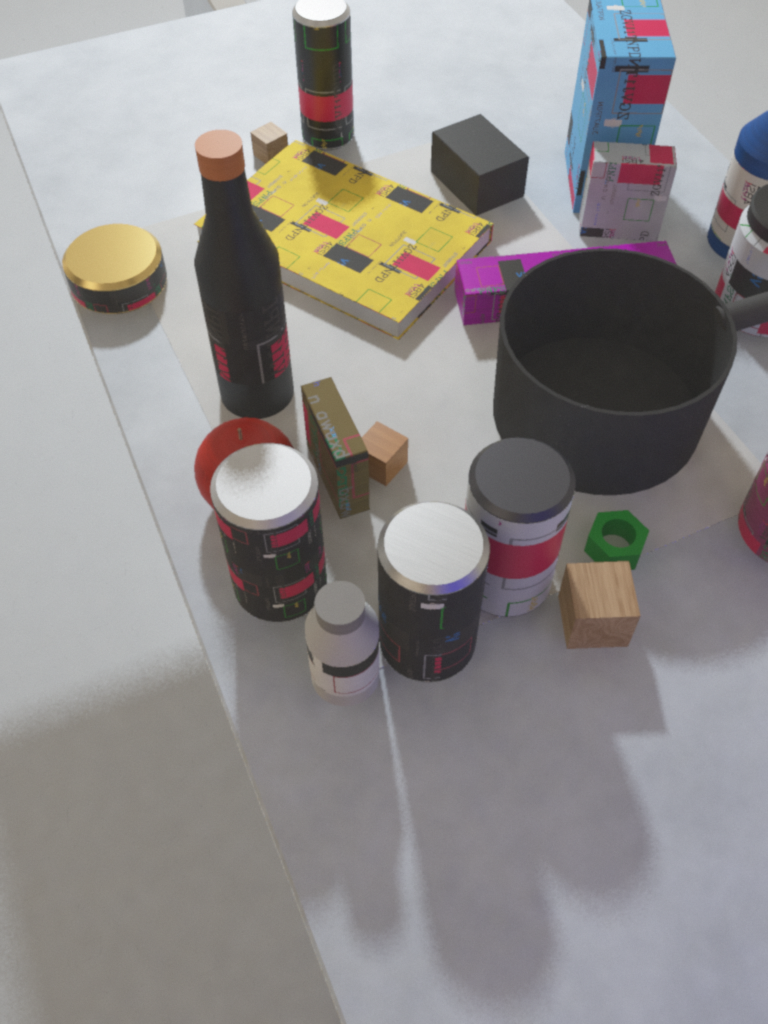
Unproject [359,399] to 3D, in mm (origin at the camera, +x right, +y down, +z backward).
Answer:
(-20, -91, -822)

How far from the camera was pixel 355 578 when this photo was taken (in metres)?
0.724

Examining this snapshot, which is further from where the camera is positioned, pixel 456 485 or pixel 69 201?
pixel 69 201

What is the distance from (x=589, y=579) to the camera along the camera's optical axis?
2.213 ft

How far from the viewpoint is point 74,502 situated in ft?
5.342

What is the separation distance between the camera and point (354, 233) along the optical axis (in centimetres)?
90.8

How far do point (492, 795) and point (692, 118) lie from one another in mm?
1990

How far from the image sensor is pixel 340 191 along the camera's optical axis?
37.11 inches

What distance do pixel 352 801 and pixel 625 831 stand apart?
0.551 feet

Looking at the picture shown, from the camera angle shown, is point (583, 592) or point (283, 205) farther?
point (283, 205)

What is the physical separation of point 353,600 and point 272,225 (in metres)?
0.448

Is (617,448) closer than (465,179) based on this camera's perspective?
Yes

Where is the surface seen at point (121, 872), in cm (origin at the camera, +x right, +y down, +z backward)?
(-33.4, 45.8, -129.2)

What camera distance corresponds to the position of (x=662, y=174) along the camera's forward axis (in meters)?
0.875

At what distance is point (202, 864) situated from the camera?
1.297 metres

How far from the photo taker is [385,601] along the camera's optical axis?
61.8 cm

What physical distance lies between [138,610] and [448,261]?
2.752 feet
